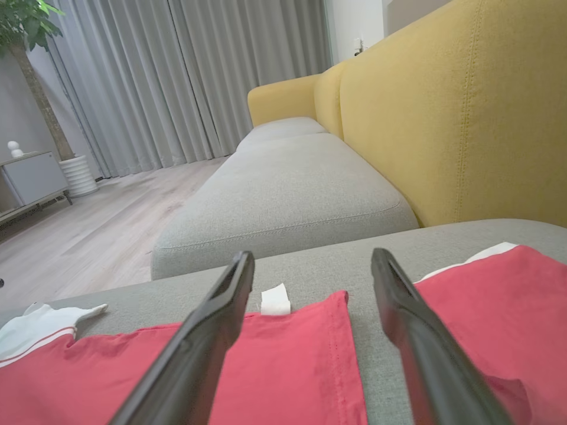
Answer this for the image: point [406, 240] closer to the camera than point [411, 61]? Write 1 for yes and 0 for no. 1
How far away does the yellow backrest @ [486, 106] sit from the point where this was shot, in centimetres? 41.6 cm
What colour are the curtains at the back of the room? Grey
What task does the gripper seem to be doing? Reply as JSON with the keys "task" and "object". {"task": "handling or folding a garment or cloth on the sofa", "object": "red and white fabric"}
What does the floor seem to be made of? Wood or wood-look planks
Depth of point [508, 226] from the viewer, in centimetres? 36.0 cm
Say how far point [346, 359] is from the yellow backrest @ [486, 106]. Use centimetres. 43.2 cm
